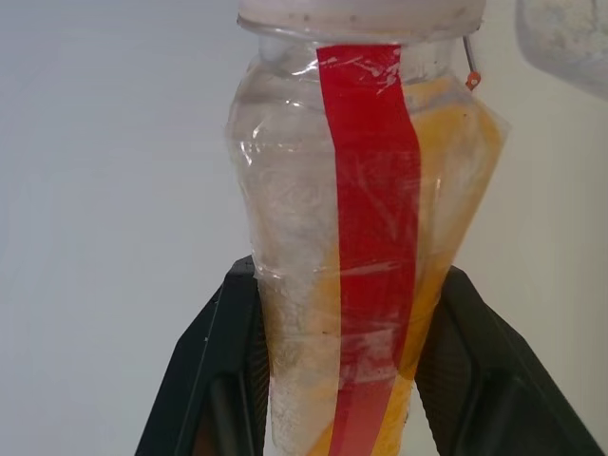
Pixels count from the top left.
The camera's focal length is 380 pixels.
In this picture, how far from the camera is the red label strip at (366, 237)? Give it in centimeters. Roughly 6.3 cm
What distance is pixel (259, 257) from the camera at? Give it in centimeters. Roughly 7.1 cm
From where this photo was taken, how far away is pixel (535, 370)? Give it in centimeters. Roughly 6.4 cm
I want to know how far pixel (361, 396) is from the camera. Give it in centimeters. Roughly 7.6 cm
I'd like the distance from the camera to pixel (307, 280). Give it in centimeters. Roughly 6.7 cm
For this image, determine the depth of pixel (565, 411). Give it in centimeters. Roughly 6.1 cm
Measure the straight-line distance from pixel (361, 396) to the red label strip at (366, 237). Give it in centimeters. Roughly 3.6 cm
